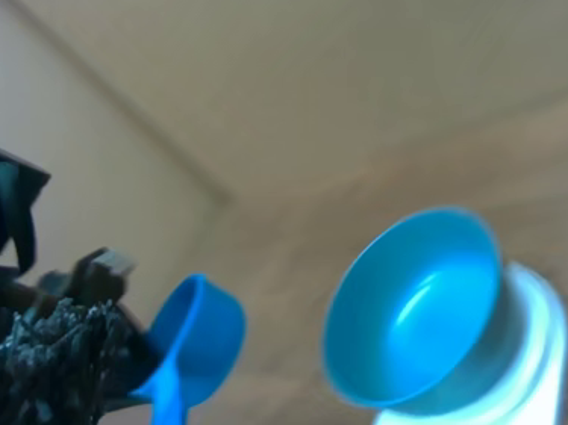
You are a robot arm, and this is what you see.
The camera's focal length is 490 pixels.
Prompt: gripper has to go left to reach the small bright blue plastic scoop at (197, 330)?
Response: yes

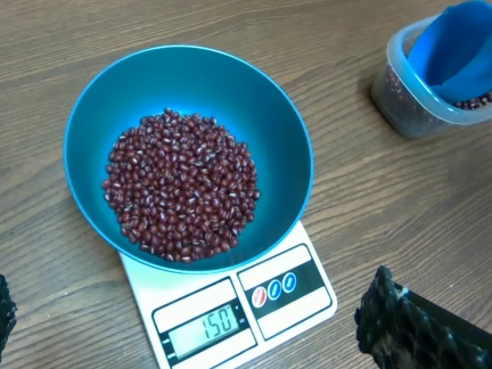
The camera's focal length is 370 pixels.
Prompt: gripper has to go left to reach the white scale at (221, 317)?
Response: no

